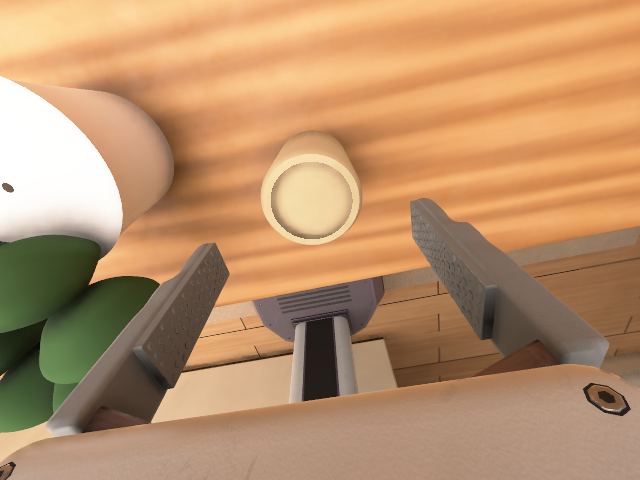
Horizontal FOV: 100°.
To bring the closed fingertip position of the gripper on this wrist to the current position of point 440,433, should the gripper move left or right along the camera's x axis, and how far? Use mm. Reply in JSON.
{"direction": "right", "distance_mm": 20}

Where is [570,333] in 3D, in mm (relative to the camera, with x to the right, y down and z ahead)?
(53, 20, 57)

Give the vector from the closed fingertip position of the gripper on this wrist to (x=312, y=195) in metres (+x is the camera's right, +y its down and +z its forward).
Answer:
(-0.002, -0.033, 0.053)

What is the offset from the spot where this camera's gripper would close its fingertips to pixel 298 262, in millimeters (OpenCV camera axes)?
(-24, 29, 201)

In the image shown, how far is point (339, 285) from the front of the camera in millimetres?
979

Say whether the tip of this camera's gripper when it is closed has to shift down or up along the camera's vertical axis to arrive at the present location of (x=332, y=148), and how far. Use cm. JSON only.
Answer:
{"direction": "up", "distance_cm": 6.8}

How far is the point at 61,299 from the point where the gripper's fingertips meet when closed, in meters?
0.16

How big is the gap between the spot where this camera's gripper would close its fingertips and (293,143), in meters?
0.11

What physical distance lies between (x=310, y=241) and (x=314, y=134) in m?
0.10

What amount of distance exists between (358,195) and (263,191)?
0.225 feet

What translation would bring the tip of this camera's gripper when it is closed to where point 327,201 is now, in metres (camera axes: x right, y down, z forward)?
(0.009, -0.029, 0.056)

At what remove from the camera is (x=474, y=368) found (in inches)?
63.22

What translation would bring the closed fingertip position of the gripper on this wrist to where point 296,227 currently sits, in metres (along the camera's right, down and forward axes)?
(-0.015, -0.010, 0.066)

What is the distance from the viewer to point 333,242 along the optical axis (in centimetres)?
33.3

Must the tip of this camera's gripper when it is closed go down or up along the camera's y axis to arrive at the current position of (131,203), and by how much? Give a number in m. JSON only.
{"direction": "up", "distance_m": 0.029}

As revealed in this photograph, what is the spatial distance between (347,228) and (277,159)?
0.07 m

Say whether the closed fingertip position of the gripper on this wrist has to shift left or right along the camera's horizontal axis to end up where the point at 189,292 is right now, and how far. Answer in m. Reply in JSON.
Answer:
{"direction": "left", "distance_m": 0.052}

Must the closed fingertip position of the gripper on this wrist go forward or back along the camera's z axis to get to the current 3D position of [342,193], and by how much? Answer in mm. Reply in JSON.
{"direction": "forward", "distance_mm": 53}

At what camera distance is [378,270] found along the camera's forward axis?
0.35 m

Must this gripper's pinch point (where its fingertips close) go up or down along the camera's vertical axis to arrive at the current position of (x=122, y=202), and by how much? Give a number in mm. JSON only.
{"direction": "up", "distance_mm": 27}
